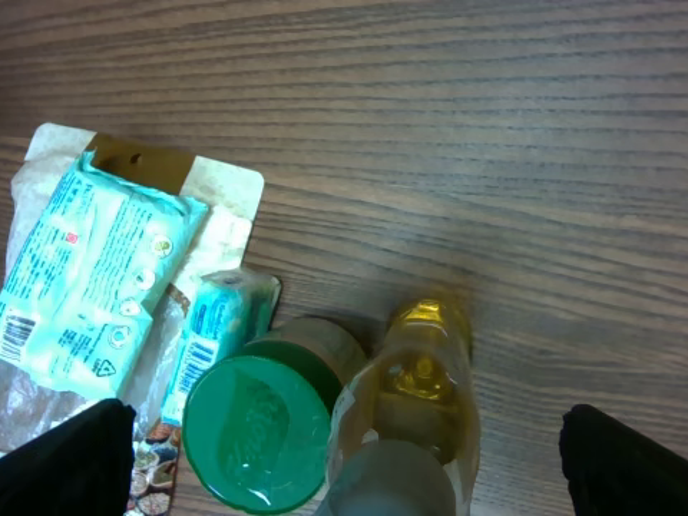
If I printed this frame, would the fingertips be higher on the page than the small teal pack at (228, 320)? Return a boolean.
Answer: false
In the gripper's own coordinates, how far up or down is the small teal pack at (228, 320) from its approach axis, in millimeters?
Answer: down 47 millimeters
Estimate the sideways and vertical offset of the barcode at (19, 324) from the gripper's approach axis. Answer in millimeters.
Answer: left 176 millimeters / down 60 millimeters
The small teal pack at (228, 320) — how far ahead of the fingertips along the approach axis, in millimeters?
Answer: 113 millimeters
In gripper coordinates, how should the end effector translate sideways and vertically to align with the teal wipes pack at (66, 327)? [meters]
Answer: left 0.154 meters / down 0.064 meters
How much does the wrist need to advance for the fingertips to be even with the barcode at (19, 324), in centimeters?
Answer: 12.9 centimeters
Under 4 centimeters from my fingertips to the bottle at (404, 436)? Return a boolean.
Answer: true
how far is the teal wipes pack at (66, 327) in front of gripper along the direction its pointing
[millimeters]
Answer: 133 millimeters
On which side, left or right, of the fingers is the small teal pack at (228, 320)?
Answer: left
